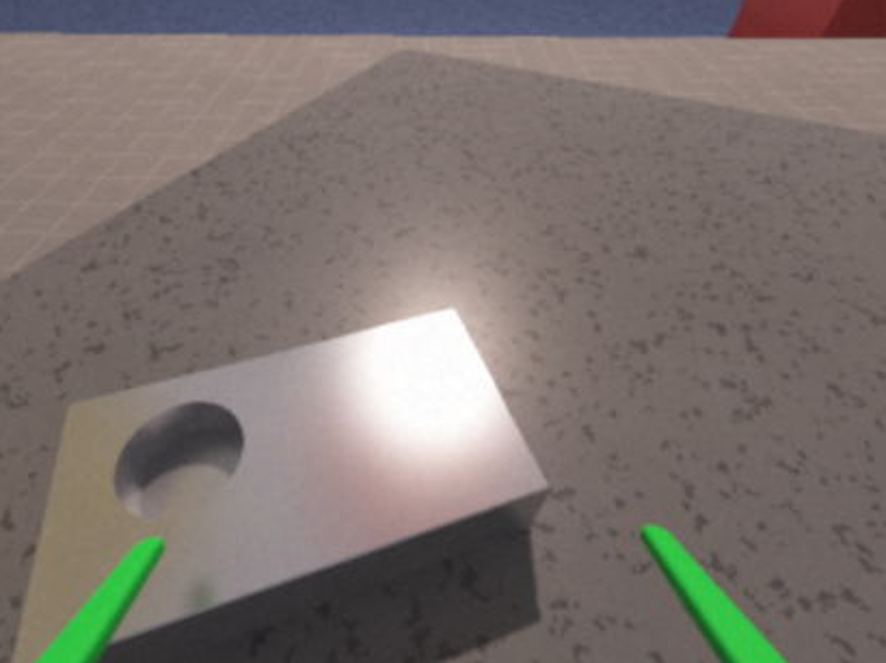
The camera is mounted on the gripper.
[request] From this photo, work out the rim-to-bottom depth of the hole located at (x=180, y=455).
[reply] About 1.6 centimeters.
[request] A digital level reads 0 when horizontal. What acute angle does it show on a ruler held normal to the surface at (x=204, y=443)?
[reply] About 89 deg.
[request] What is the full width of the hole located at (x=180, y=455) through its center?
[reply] About 3.3 centimeters.
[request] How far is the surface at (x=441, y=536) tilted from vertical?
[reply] About 1 deg.
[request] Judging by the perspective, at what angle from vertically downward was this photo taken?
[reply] About 41 deg.
